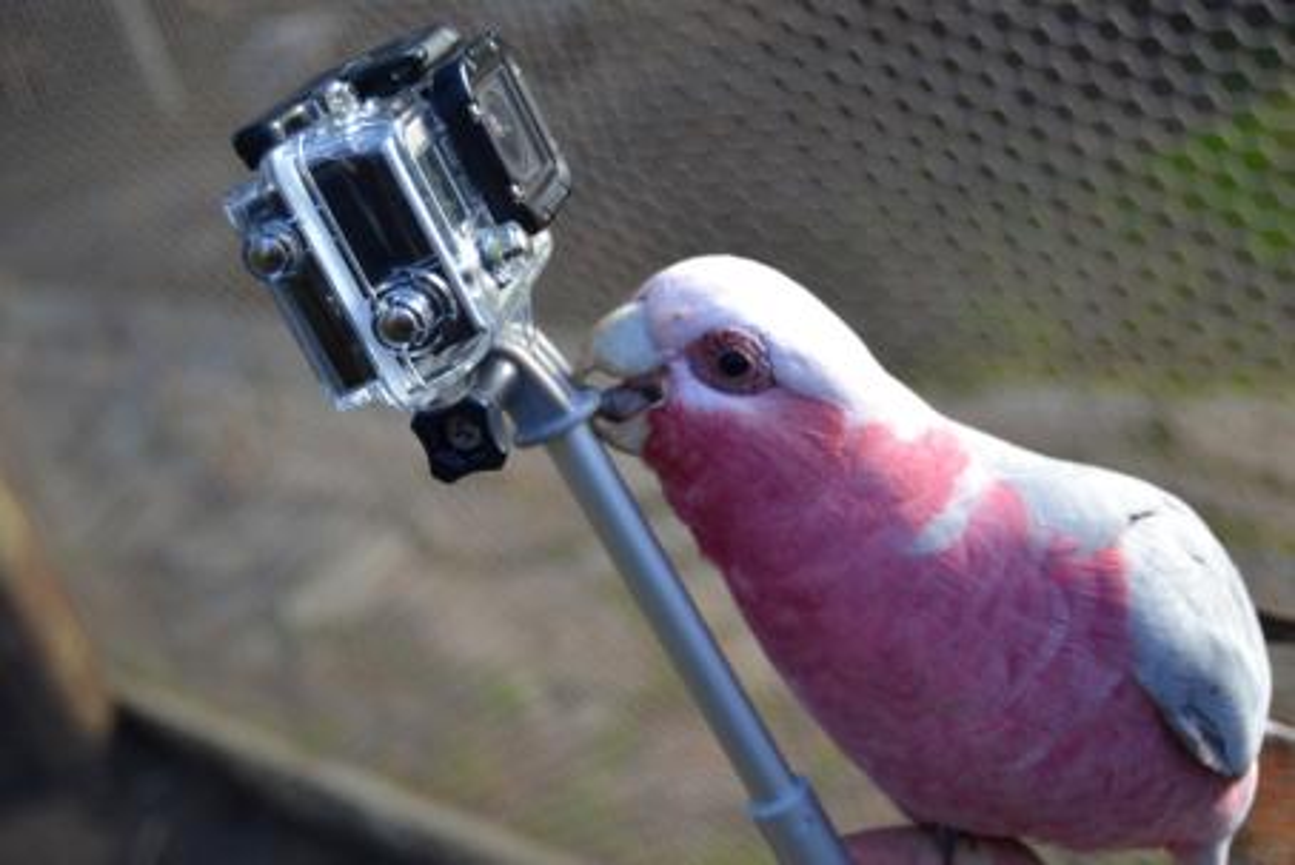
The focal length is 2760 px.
Operator: Please report how much more distance separates the camera from point (x=1065, y=7) than from the clear waterproof camera housing at (x=403, y=215). Answer in cm.
Robot: 23.9
Operator: At what distance from the camera does the camera lens appear, in cm?
Robot: 53.6
Operator: Give the depth of point (x=820, y=592) relative to the camera. Answer in cm.
Robot: 56.4
Operator: Point (x=996, y=632) closer than 30 cm to the lens?
Robot: no
Operator: How far off is point (x=1267, y=58) from whoever took this picture, in cm?
Robot: 72.9
Operator: What distance is there between point (x=820, y=592) and the camera lens at (x=509, y=127), in cm?
Robot: 11.5
